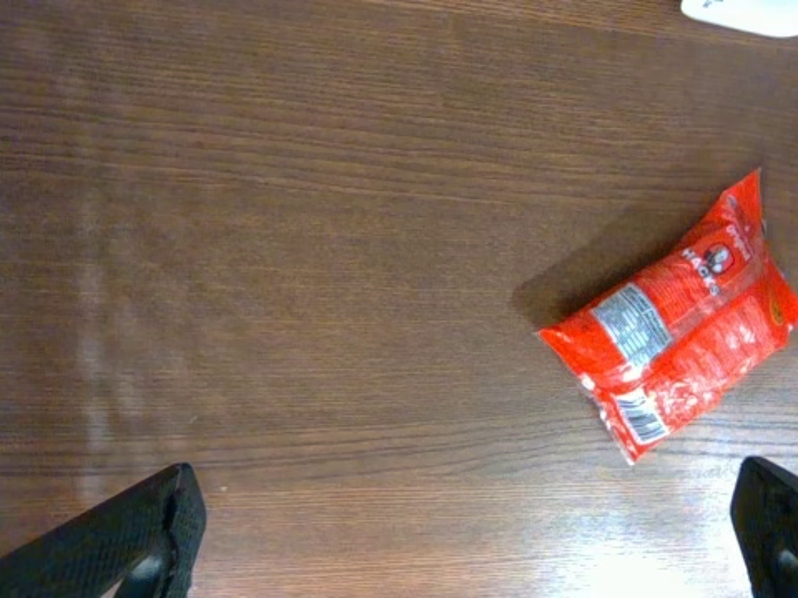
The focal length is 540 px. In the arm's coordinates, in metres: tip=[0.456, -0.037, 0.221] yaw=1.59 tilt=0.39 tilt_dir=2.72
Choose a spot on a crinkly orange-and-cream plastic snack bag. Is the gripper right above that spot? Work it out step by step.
Crinkly orange-and-cream plastic snack bag: pixel (675, 333)
Where the gripper would land: (403, 317)
Error right in the picture ≈ 0.155 m
Error up in the picture ≈ -0.005 m
Picture right, in the arm's axes = (cos(yaw), sin(yaw)) = (cos(1.59), sin(1.59)) = (-0.019, 1.000)
Picture up, in the arm's axes = (-sin(yaw), cos(yaw)) = (-1.000, -0.019)
Move = error right × picture right + error up × picture up = 0.155 × (-0.019, 1.000) + (-0.005) × (-1.000, -0.019) = (0.002, 0.155) m
Goal = tip + move = (0.456, -0.037) + (0.002, 0.155) = (0.458, 0.118) m
Length of the move = √(0.002² + 0.155²) = 0.155 m
Lined up (within 0.02 m)? 0.155 ≥ 0.02, so no
